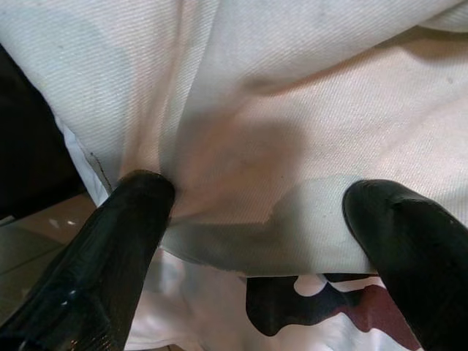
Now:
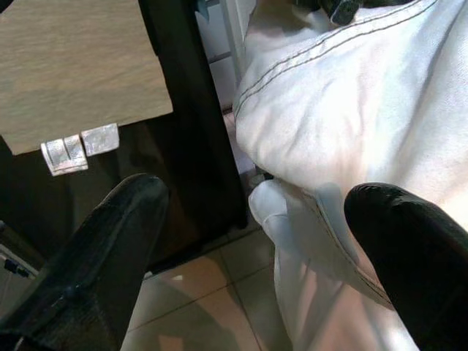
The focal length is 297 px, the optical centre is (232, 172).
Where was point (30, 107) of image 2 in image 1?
out of view
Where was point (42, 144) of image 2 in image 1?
out of view
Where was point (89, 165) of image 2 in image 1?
out of view
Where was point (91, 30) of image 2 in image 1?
out of view
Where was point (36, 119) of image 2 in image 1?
out of view
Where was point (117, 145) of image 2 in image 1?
out of view
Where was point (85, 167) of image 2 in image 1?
out of view
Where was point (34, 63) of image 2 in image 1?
out of view
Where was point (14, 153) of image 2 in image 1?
out of view
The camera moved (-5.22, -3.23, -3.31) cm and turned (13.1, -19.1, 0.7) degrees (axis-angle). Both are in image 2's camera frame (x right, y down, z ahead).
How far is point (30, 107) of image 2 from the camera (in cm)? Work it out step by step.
Same point in image 1: out of view, so can't triangulate
Depth by eye ≈ 51.4 cm
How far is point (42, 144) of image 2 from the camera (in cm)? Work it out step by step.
Same point in image 1: out of view, so can't triangulate
Depth by eye ≈ 55.0 cm
